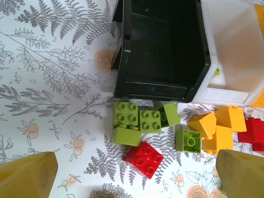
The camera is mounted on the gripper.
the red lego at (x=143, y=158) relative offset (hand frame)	1.0cm right; 7.5cm down; 7.1cm forward
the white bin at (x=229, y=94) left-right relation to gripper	Right
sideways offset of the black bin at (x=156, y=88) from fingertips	3.0cm right
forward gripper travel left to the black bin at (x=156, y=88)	13.5cm
